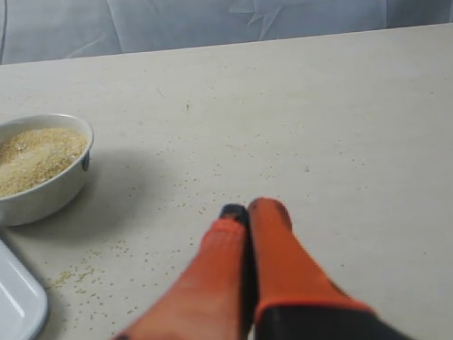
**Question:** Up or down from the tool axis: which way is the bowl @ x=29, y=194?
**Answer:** down

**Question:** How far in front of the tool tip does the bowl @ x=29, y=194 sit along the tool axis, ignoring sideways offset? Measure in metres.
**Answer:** ~0.196 metres

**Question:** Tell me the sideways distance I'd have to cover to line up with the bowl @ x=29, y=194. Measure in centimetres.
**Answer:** 15.9 centimetres to the left

